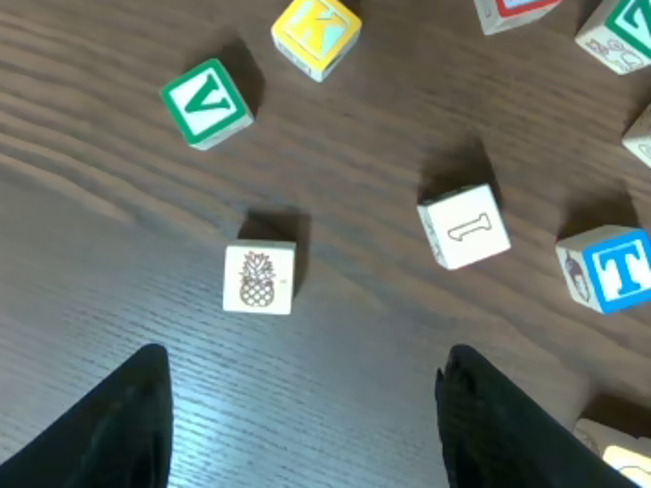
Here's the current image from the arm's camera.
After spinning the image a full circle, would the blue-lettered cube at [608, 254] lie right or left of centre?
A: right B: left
A
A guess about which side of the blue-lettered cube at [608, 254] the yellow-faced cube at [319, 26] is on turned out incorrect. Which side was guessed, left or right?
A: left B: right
B
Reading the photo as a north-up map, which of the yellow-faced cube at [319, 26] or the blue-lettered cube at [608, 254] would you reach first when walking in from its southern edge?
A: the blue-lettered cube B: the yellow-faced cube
A
